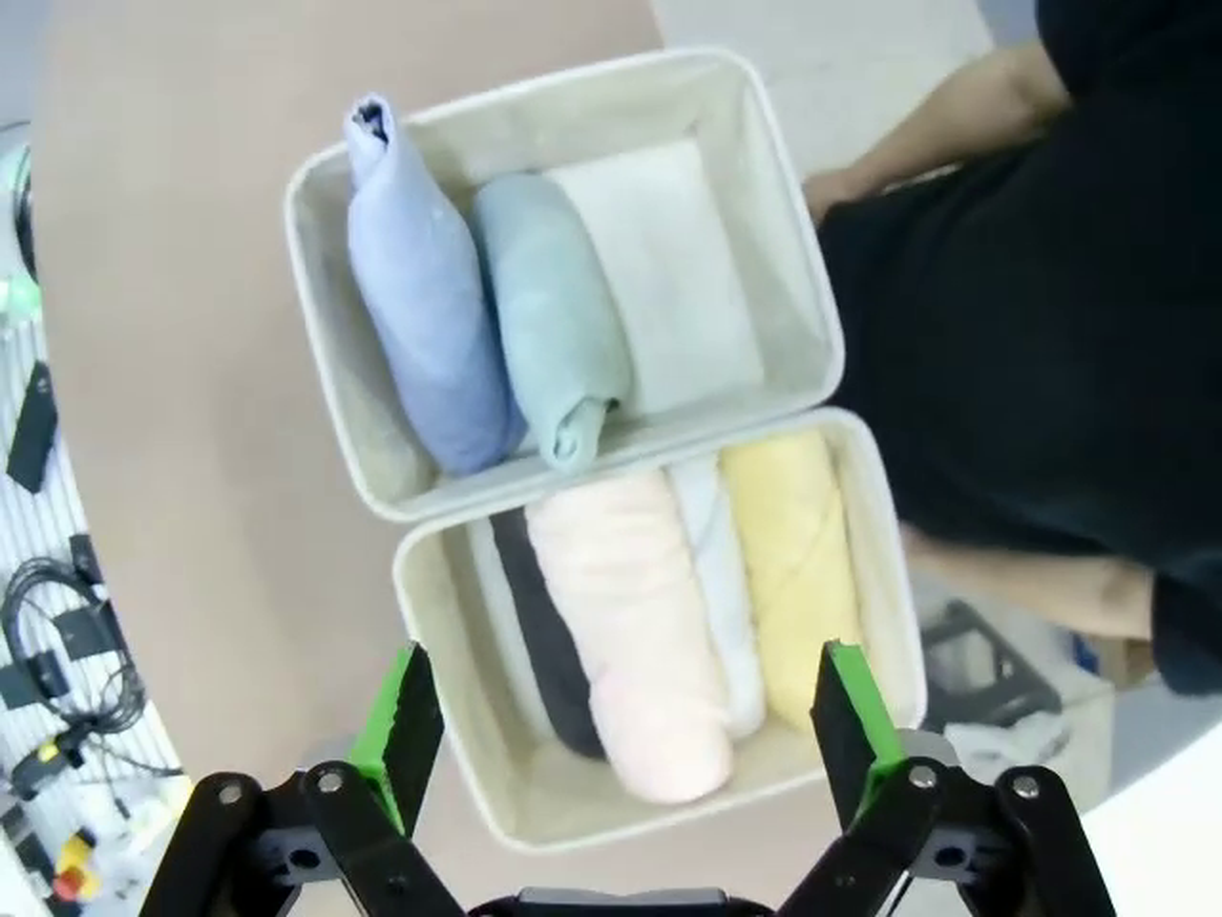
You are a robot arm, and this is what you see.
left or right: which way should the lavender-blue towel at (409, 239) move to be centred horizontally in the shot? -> right
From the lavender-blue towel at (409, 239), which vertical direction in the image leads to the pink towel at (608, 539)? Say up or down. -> down
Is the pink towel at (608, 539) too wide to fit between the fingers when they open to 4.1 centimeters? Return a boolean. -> true
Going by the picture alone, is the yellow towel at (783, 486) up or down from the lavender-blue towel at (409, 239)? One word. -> down
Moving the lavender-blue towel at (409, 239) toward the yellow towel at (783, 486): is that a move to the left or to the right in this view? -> right
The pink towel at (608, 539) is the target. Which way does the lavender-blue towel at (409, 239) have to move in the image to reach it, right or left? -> right
